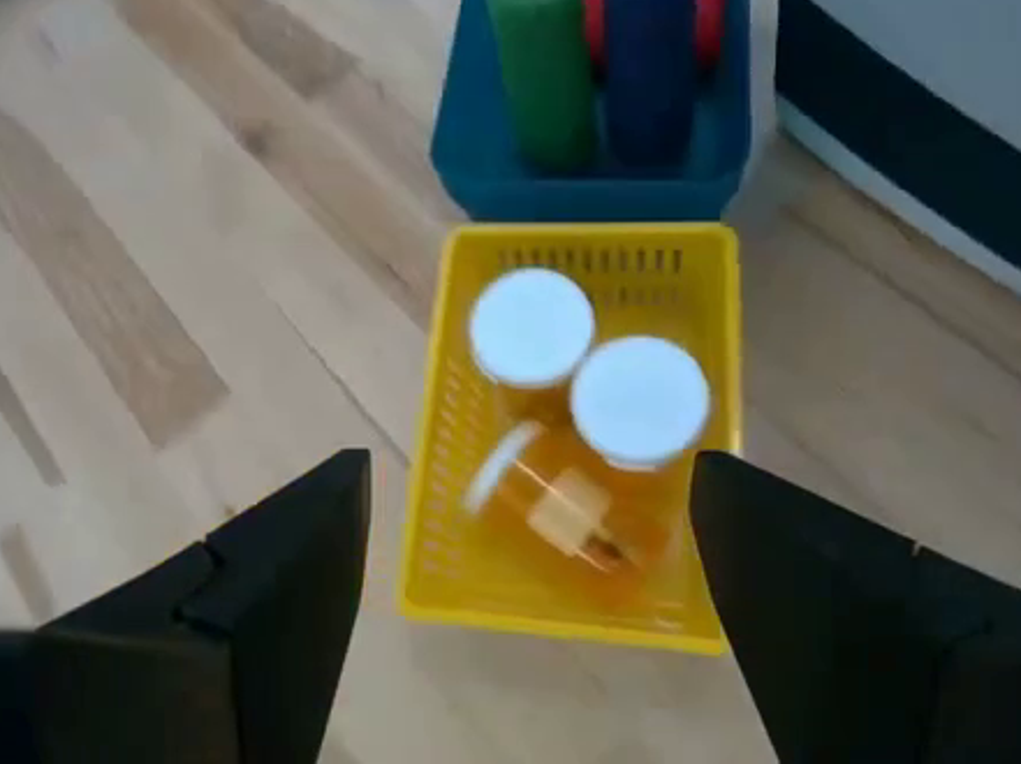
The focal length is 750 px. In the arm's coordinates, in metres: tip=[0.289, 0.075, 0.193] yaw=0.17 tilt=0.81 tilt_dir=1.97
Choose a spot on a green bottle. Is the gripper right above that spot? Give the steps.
Green bottle: pixel (533, 24)
Going straight down, the gripper lands at: (607, 604)
Error right in the picture ≈ -0.009 m
Error up in the picture ≈ 0.203 m
Picture right, in the arm's axes = (cos(yaw), sin(yaw)) = (cos(0.17), sin(0.17)) = (0.986, 0.169)
Picture up, in the arm's axes = (-sin(yaw), cos(yaw)) = (-0.169, 0.986)
Move = error right * picture right + error up * picture up = -0.009 * (0.986, 0.169) + 0.203 * (-0.169, 0.986) = (-0.043, 0.199) m
New position = tip + move = (0.289, 0.075) + (-0.043, 0.199) = (0.246, 0.274) m
Length of the move = sqrt((-0.043)^2 + 0.199^2) = 0.204 m
Lined up (within 0.02 m)? 0.204 >= 0.02, so no
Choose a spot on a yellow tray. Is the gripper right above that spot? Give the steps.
Yellow tray: pixel (466, 538)
Going straight down, the gripper lands at: (607, 604)
Error right in the picture ≈ -0.055 m
Error up in the picture ≈ 0.028 m
Picture right, in the arm's axes = (cos(yaw), sin(yaw)) = (cos(0.17), sin(0.17)) = (0.986, 0.169)
Picture up, in the arm's axes = (-sin(yaw), cos(yaw)) = (-0.169, 0.986)
Move = error right * picture right + error up * picture up = -0.055 * (0.986, 0.169) + 0.028 * (-0.169, 0.986) = (-0.059, 0.018) m
New position = tip + move = (0.289, 0.075) + (-0.059, 0.018) = (0.230, 0.093) m
Length of the move = sqrt((-0.059)^2 + 0.018^2) = 0.062 m
Lined up (within 0.02 m)? 0.062 >= 0.02, so no
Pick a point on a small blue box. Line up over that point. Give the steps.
Small blue box: pixel (559, 195)
Going straight down, the gripper lands at: (607, 604)
Error right in the picture ≈ -0.005 m
Error up in the picture ≈ 0.152 m
Picture right, in the arm's axes = (cos(yaw), sin(yaw)) = (cos(0.17), sin(0.17)) = (0.986, 0.169)
Picture up, in the arm's axes = (-sin(yaw), cos(yaw)) = (-0.169, 0.986)
Move = error right * picture right + error up * picture up = -0.005 * (0.986, 0.169) + 0.152 * (-0.169, 0.986) = (-0.031, 0.149) m
New position = tip + move = (0.289, 0.075) + (-0.031, 0.149) = (0.258, 0.224) m
Length of the move = sqrt((-0.031)^2 + 0.149^2) = 0.152 m
Lined up before moving (within 0.02 m)? 0.152 >= 0.02, so no
